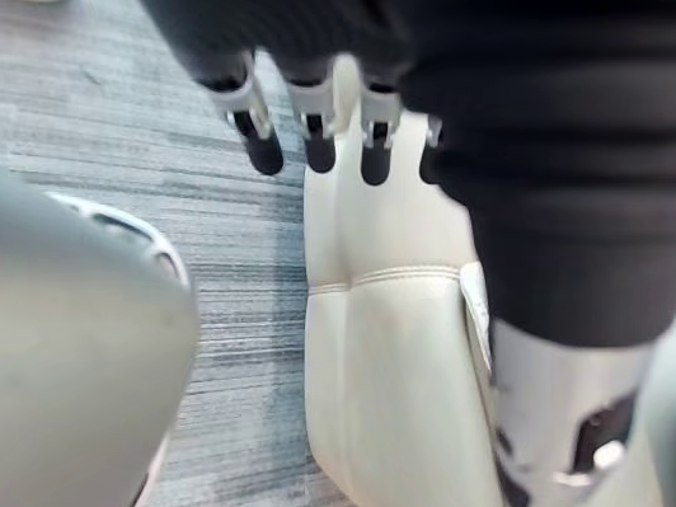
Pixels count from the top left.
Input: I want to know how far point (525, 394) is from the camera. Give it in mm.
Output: Roughly 72 millimeters.
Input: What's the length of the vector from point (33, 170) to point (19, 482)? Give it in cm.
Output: Roughly 55.0 centimeters.
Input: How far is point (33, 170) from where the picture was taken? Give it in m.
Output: Roughly 0.544 meters.
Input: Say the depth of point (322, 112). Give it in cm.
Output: Roughly 14.2 centimeters.
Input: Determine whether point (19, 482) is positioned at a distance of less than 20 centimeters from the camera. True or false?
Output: True.
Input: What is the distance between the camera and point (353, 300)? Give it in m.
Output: Roughly 0.377 meters.
